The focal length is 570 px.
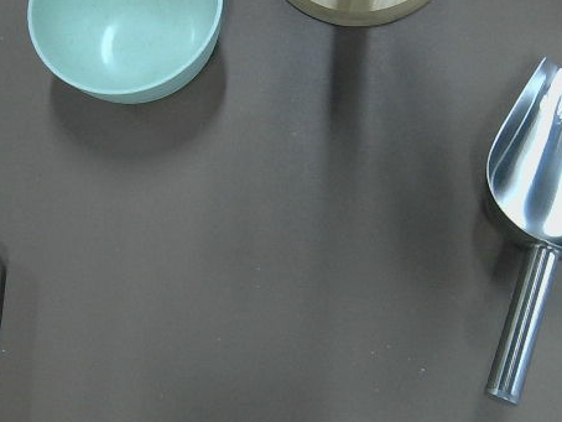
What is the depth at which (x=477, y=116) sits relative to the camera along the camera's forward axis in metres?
0.409

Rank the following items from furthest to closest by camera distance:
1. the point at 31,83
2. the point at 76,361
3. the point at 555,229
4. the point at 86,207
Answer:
the point at 31,83 > the point at 86,207 > the point at 76,361 > the point at 555,229

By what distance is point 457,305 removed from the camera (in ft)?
1.234

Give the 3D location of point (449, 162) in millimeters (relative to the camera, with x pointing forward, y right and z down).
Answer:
(402, 117, -33)

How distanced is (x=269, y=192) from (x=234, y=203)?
0.026 metres

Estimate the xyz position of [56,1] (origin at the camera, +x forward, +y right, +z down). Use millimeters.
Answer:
(408, -158, -147)

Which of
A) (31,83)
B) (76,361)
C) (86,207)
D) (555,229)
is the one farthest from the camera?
(31,83)

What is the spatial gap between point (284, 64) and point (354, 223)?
13.1 centimetres

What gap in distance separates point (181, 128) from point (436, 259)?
0.205 m

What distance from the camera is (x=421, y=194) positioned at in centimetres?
39.7

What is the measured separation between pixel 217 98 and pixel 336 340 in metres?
0.196

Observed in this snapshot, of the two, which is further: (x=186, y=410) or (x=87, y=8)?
(x=87, y=8)

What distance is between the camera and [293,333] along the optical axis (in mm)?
379

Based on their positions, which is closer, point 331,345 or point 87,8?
point 331,345

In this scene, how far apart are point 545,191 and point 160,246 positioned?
25.7 centimetres

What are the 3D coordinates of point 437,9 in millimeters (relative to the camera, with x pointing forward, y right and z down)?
(434, 116, -149)

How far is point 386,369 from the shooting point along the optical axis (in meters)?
0.369

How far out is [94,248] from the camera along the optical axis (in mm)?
405

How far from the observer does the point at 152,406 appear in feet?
1.224

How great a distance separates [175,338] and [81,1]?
25.3cm

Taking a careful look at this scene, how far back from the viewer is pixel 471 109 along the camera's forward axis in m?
0.411

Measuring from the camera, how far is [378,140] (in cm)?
41.0

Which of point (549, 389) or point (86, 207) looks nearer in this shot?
point (549, 389)
